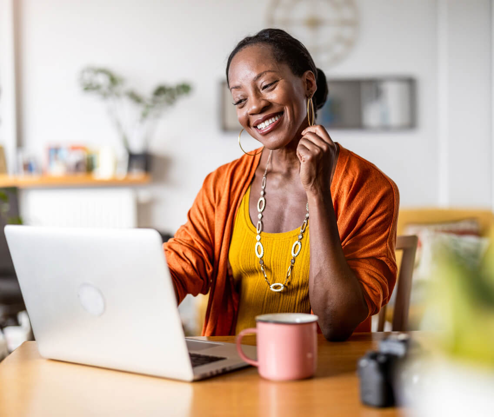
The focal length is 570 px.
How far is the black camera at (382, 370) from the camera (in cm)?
66.0
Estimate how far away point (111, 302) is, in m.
0.804
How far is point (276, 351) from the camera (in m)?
0.760
